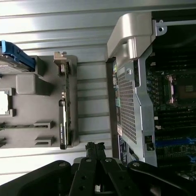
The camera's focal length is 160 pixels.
Query: what's the real distance point (114, 79) to the gpu at pixel (64, 120)
Result: 138 mm
Query: Looking at this photo, what's the depth of the tray at pixel (29, 118)?
Result: 354 mm
Query: Of point (48, 33) and the gpu at pixel (64, 120), is the latter farther from the camera? Write 1 for yes and 0 for no.
Result: 0
Query: Find the real distance, not the image one, between point (46, 58) and the tray at pixel (29, 118).
Result: 142 mm
Query: Determine the distance from point (48, 33) to point (41, 157).
Result: 287 mm
Query: How far does point (43, 103) lie from the point of view of this shot?
Result: 357 mm
Query: Can you tell how far point (41, 157) is from the camera?
Result: 364 mm
Query: Please tell me whether point (46, 58) or point (130, 60) is farther from the camera.
Result: point (46, 58)
